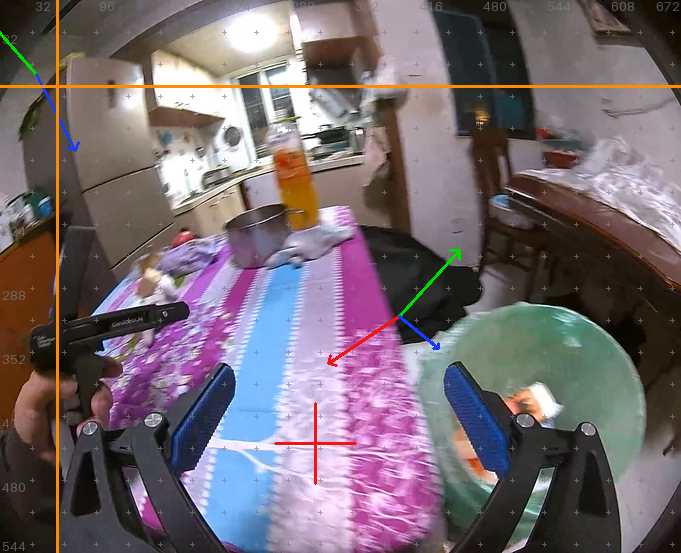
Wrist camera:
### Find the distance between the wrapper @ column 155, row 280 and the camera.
I'd say 37.9 cm.

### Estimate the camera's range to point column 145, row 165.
Roughly 94.3 cm.

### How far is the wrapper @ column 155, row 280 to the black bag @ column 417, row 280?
About 116.9 cm, straight-line.

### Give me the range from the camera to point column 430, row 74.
Estimated at 102.2 cm.

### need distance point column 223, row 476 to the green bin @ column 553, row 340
Around 38.7 cm, point to point.

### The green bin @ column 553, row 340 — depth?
Approximately 24.2 cm.

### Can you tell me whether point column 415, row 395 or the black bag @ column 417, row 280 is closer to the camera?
Point column 415, row 395 is nearer.

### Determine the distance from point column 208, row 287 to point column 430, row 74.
153.8 cm or so.

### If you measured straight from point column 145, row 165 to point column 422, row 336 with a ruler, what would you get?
Looks like 166.9 cm.

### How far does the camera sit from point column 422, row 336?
123.4 cm.

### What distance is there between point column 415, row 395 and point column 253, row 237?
Somewhere around 38.1 cm.

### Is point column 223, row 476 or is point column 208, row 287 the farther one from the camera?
That's point column 208, row 287.

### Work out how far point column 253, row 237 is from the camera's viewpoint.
45.4 cm from the camera.

